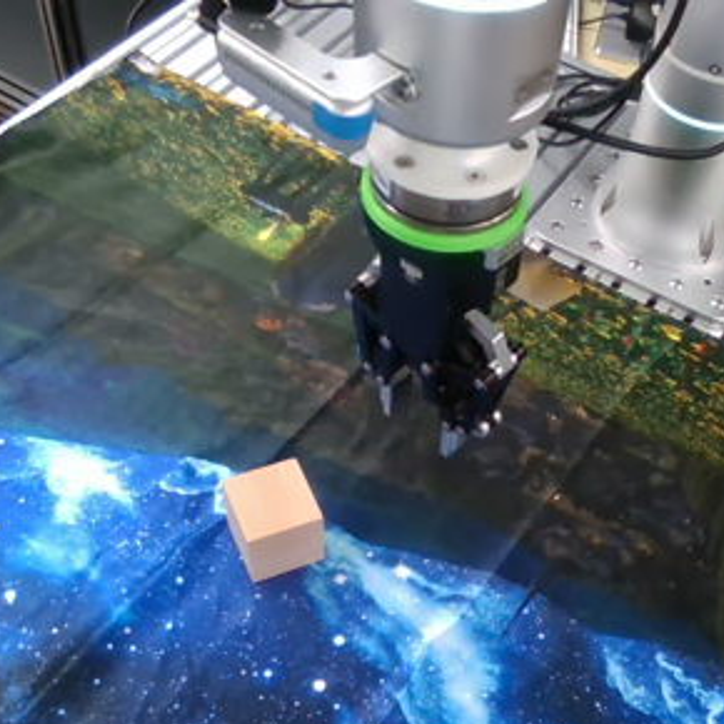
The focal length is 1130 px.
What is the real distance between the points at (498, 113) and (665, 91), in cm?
54.6
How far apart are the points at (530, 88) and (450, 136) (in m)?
0.042
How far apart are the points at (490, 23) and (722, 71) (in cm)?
54.0
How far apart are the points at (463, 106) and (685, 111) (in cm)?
55.5
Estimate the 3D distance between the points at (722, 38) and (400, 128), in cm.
51.9
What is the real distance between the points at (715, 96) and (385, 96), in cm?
54.8
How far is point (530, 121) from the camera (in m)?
0.537
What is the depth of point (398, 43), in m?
0.495
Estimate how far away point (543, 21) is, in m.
0.501
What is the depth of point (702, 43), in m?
0.961
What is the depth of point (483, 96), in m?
0.509
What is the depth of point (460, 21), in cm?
48.6
